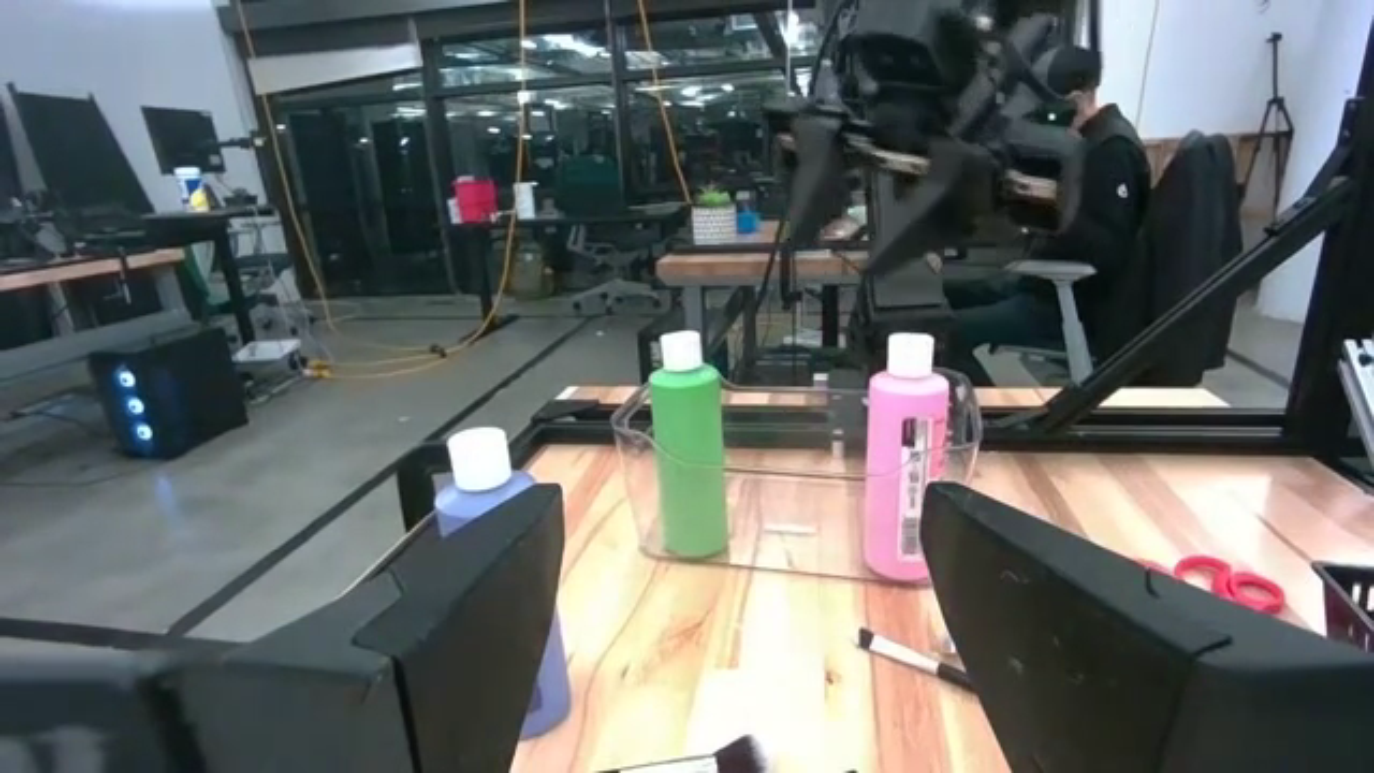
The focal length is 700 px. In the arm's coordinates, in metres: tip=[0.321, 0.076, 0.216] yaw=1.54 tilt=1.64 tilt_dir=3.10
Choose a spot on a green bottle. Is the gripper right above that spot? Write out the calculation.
Green bottle: pixel (688, 456)
Going straight down, the gripper lands: below the picture
Gap right in the picture ≈ -0.022 m
Gap up in the picture ≈ 0.355 m
Picture right, in the arm's axes = (cos(yaw), sin(yaw)) = (cos(1.54), sin(1.54)) = (0.031, 1.000)
Picture up, in the arm's axes = (-sin(yaw), cos(yaw)) = (-1.000, 0.031)
Move = gap right × picture right + gap up × picture up = -0.022 × (0.031, 1.000) + 0.355 × (-1.000, 0.031) = (-0.356, -0.011) m
Target = tip + move = (0.321, 0.076) + (-0.356, -0.011) = (-0.035, 0.065) m
Distance to move = √((-0.356)² + (-0.011)²) = 0.356 m
Lined up (within 0.02 m)? 0.356 ≥ 0.02, so no
